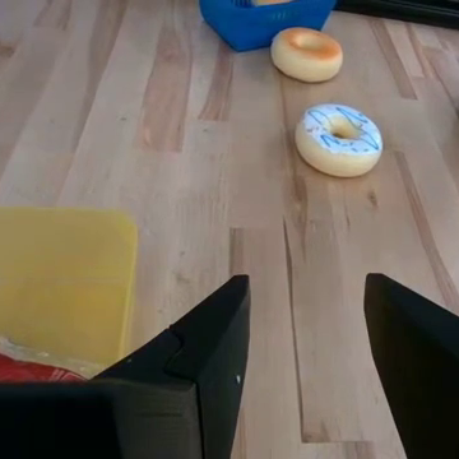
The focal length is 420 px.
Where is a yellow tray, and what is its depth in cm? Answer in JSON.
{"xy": [28, 268], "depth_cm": 26.0}
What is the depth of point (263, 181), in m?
0.364
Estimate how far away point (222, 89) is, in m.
0.436
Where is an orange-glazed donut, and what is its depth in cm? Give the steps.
Position in the image: (306, 52)
Opposite edges: (272, 43), (340, 66)
Size in the image = √((340 - 272)² + (66 - 43)²) = 72 px
True size ≈ 8.2 cm
Depth = focal length · true size / size in the image = 420 · 8.2 / 72 = 47.8 cm
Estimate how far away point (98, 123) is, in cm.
37.4
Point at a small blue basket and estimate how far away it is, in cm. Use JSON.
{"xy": [246, 24], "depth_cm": 46.3}
